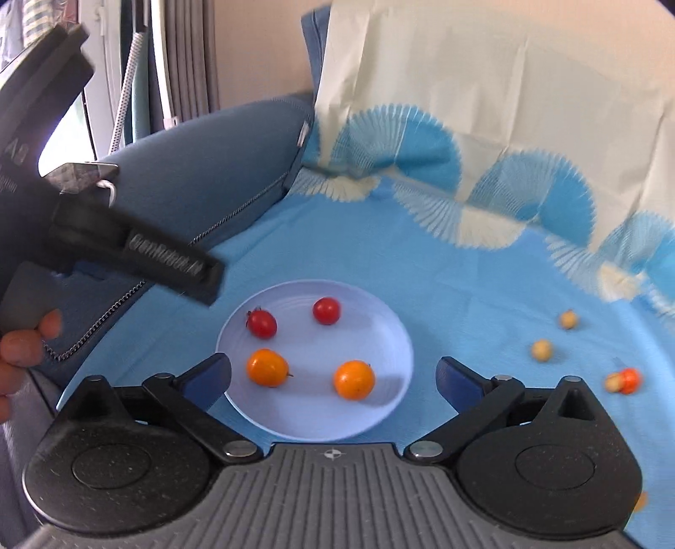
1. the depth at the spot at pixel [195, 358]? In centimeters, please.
30.7 centimeters
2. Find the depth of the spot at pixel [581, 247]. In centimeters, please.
48.4 centimeters
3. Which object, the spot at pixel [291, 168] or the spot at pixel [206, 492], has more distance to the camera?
the spot at pixel [291, 168]
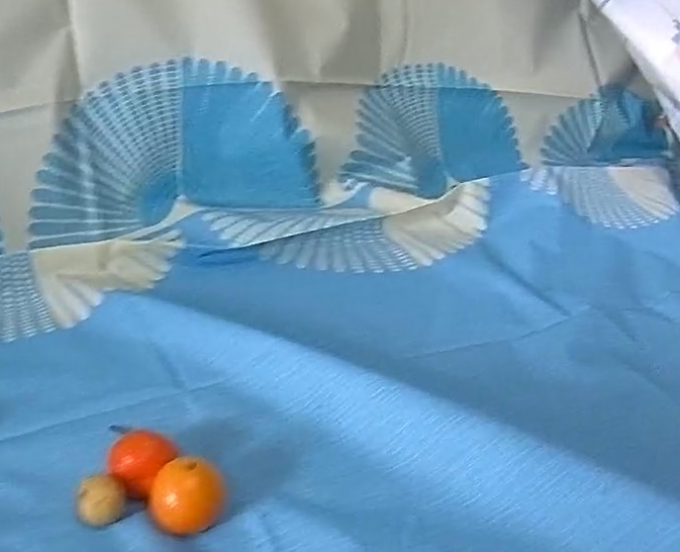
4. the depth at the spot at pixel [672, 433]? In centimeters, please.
44.3 centimeters
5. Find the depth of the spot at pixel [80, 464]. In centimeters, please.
38.3 centimeters
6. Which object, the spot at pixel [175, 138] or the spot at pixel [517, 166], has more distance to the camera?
the spot at pixel [517, 166]
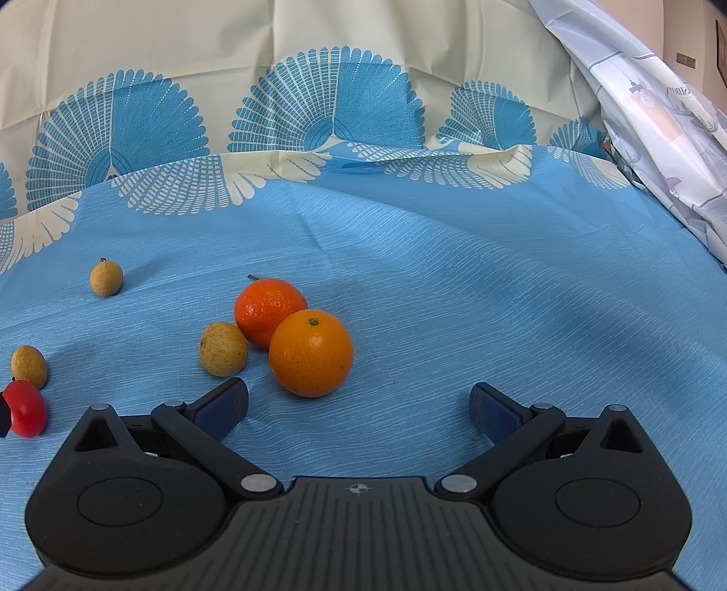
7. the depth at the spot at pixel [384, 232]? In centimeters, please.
23.3 centimeters
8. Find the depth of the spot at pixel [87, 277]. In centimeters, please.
20.6 centimeters
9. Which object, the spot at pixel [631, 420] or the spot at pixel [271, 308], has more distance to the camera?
the spot at pixel [271, 308]
